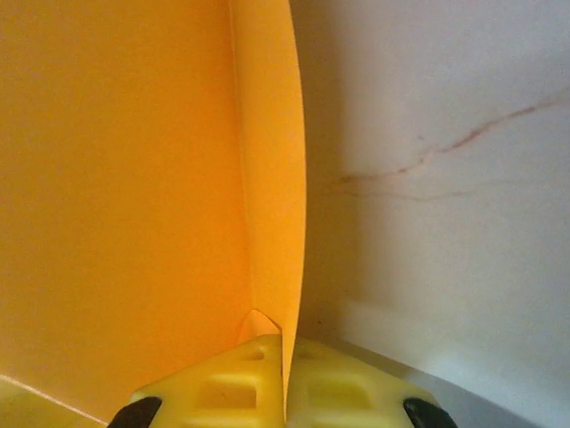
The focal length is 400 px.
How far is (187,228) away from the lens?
0.08 meters

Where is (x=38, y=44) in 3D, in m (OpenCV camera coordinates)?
(-0.042, -0.029, 0.065)

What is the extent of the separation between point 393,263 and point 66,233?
0.06 metres

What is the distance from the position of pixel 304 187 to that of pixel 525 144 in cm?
3.5

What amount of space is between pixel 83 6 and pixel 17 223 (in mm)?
40

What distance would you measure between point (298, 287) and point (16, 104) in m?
0.06

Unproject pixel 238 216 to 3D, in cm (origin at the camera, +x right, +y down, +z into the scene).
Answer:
(-1.0, 0.0, 8.6)

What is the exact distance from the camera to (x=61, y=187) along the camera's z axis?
2.84 inches

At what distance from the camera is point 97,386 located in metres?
0.08

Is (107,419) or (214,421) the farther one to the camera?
(107,419)

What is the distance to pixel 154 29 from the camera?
0.07 metres

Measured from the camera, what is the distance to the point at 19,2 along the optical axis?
63 mm

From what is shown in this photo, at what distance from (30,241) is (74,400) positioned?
0.04 meters

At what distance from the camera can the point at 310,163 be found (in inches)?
2.91

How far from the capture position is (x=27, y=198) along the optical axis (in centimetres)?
7.0

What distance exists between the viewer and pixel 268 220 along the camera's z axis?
0.08m

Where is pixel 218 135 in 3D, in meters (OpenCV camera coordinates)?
(-0.013, -0.016, 0.079)

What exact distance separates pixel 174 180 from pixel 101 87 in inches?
0.84

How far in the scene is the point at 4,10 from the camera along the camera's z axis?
6.3 centimetres
